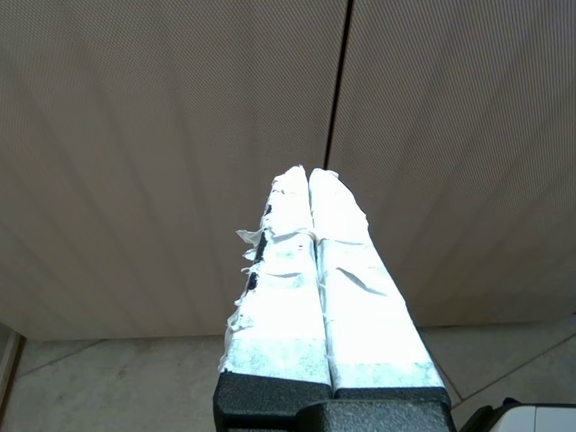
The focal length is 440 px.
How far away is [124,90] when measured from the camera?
25.8 centimetres

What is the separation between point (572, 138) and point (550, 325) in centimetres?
56.6

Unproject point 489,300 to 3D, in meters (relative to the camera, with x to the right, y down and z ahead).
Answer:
(0.279, 0.117, 0.616)

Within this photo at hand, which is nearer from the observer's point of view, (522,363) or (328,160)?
(328,160)

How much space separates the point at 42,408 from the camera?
2.202ft

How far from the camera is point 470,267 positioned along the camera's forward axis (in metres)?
0.513

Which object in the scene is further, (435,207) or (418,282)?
(418,282)

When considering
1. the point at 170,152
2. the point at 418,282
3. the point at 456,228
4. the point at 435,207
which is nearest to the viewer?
the point at 170,152

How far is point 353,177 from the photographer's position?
1.131 ft

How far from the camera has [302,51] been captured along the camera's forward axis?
0.241m

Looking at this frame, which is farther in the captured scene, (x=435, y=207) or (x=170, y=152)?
(x=435, y=207)

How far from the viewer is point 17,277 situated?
47.9 cm

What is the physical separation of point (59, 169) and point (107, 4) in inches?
6.03

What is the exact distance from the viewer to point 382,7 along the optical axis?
0.725 feet

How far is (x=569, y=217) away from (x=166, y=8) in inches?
15.90

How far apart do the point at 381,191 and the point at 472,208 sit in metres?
0.093

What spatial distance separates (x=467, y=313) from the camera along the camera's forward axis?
0.659 meters

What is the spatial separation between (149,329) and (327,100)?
1.651 ft

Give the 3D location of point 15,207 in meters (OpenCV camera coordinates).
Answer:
(-0.231, -0.007, 0.359)

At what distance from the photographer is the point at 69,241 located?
0.411 meters

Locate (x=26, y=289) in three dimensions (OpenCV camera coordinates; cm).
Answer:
(-31.0, 8.8, 50.6)

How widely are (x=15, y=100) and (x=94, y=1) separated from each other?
9.6cm

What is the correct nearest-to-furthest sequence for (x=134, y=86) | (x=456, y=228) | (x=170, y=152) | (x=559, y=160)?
(x=134, y=86), (x=170, y=152), (x=559, y=160), (x=456, y=228)
